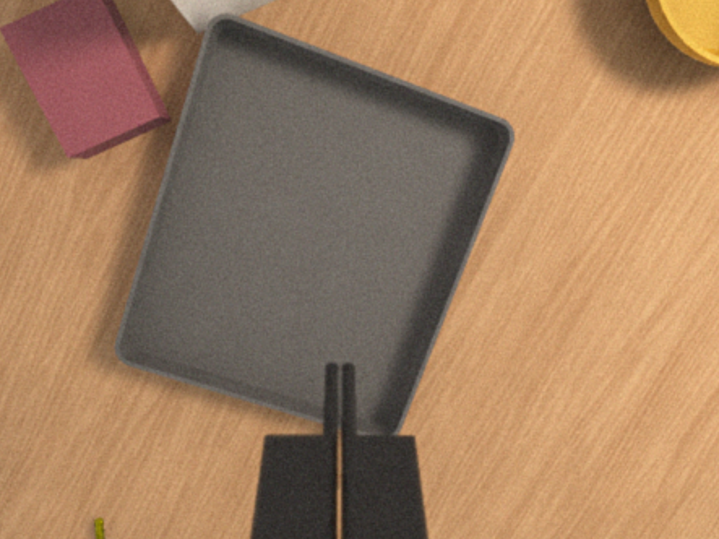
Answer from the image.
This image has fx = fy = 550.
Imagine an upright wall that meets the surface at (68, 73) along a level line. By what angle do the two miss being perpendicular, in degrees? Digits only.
0
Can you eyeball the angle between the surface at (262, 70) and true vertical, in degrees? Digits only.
90
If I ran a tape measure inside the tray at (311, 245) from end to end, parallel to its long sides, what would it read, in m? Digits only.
0.170
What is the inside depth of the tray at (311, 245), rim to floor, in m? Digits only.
0.017
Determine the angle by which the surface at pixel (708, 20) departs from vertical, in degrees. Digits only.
90
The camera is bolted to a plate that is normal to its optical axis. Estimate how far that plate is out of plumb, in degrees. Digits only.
78
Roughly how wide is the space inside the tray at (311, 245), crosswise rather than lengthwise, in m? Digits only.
0.149
